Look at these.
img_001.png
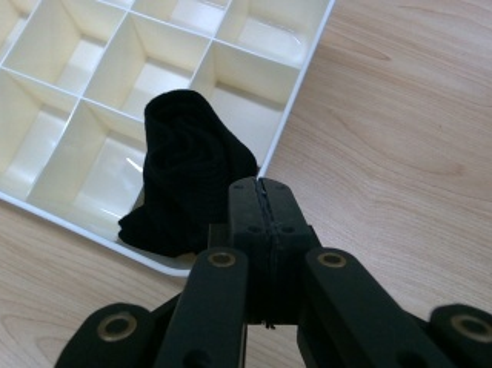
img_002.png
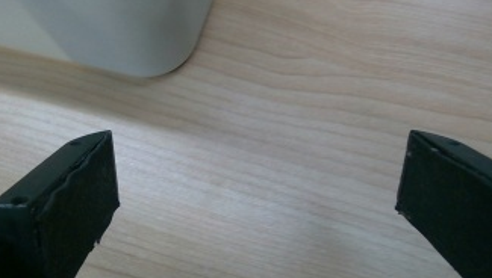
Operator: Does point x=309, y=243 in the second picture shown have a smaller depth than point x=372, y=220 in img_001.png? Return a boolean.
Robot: true
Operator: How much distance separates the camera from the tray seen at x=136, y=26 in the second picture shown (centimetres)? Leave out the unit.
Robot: 12.5
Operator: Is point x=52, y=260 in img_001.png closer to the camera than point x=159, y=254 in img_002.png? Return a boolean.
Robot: false
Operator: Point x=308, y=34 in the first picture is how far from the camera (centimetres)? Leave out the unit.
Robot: 24.7
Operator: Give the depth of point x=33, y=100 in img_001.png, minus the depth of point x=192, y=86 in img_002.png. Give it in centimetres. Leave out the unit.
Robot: 7.3
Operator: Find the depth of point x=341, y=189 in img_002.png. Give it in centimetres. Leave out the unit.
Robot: 14.5
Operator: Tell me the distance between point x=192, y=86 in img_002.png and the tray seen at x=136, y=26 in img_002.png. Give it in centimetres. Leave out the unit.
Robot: 4.3
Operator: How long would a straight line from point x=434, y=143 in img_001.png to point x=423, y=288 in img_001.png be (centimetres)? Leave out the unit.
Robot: 9.8
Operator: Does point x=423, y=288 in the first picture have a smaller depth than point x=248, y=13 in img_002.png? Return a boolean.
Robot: false
